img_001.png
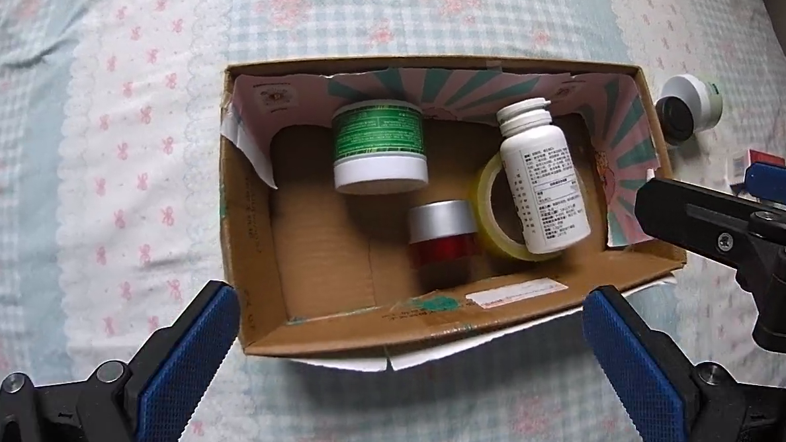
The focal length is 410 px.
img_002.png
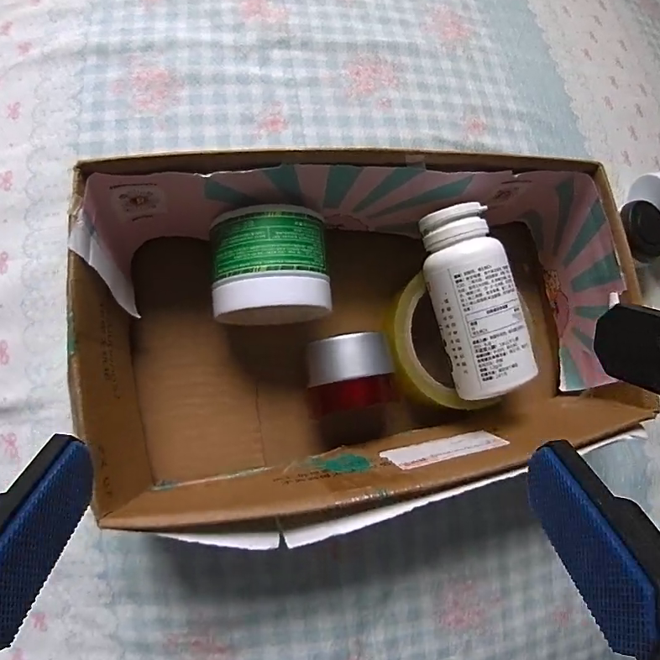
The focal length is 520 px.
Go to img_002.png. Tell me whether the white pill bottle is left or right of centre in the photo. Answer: Right.
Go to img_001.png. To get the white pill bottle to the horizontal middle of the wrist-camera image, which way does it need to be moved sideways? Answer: Left.
